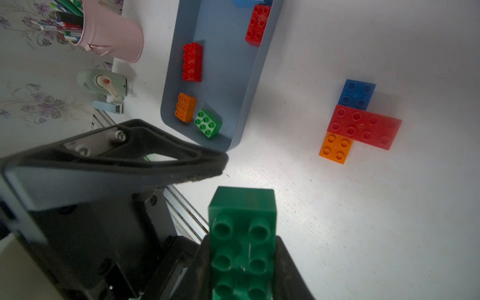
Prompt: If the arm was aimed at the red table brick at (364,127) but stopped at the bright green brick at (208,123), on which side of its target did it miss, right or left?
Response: Left

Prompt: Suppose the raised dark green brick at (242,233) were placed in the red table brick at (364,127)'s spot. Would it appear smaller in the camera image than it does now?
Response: Yes

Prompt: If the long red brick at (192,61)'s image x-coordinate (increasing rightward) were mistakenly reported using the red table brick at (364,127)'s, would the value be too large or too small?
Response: Too large

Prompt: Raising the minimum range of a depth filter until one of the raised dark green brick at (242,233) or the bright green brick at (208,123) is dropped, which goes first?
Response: The raised dark green brick

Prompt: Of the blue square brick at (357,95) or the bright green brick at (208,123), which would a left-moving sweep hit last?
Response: The bright green brick

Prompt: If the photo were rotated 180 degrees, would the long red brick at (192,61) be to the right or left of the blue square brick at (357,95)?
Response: Right

